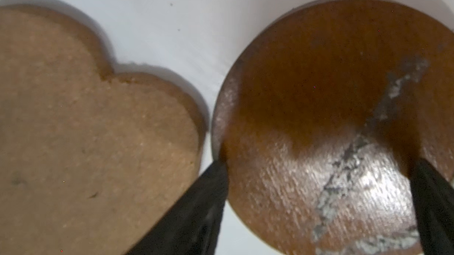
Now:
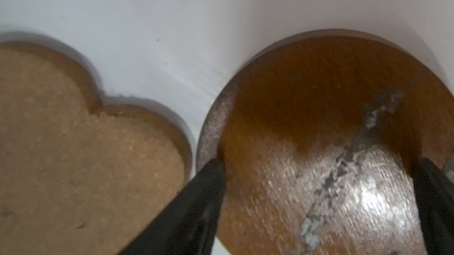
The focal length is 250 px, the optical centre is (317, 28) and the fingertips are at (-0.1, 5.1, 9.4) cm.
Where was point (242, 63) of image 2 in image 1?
[260, 30]
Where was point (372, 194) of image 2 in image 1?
[392, 168]
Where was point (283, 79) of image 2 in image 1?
[303, 44]
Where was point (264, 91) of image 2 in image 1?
[283, 58]
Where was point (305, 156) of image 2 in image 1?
[324, 126]
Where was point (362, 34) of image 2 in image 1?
out of view
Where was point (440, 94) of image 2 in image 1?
out of view
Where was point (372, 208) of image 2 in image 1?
[392, 183]
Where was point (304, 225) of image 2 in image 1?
[321, 198]
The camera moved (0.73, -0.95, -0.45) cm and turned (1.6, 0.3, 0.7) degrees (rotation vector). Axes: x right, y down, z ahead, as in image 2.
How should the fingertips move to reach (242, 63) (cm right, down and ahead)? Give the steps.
Match in image 1: (260, 30)
Lens distortion: small
Without the rotation = (260, 30) rotated by (-1.6, -0.3, -0.7) degrees = (259, 38)
Parallax in y = 38 - 63 = -25 px
Pixels from centre = 38 - 28 = 10 px
Depth = (focal length * move down - pixels from centre * move ahead) / parallax = (250 * (-0.95) - 10 * (-0.45)) / (-25) = (-237.5 - (-4.5)) / (-25) = -233 / (-25) = 9.3 cm
Right of the camera = (x - centre x) * depth / focal length = (242 - 317) * 9.3 / 250 = -2.8 cm
Down from the camera = (y - centre y) * depth / focal length = (63 - 28) * 9.3 / 250 = 1.3 cm
From the fingertips = (right, down, depth) - fingertips = (-2.8, 1.3, 9.3) - (-0.1, 5.1, 9.4) = (-2.7, -3.8, -0.1) cm
Is that point where the fingertips would close? no
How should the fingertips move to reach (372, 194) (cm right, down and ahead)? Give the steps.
Match in image 1: (392, 168)
Lens distortion: small
Without the rotation = (392, 168) rotated by (-1.6, -0.3, -0.7) degrees = (394, 176)
Parallax in x = 394 - 372 = 22 px
Pixels from centre = 394 - 317 = 77 px
Depth = (focal length * move right - pixels from centre * move ahead) / parallax = (250 * 0.73 - 77 * (-0.45)) / 22 = (182.5 - (-34.65)) / 22 = 217.15 / 22 = 9.9 cm
Right of the camera ≈ 2.2 cm
Down from the camera ≈ 6.2 cm
From the fingertips = (right, down, depth) - fingertips = (2.2, 6.2, 9.9) - (-0.1, 5.1, 9.4) = (2.3, 1.1, 0.5) cm
Is that point where the fingertips would close? maybe
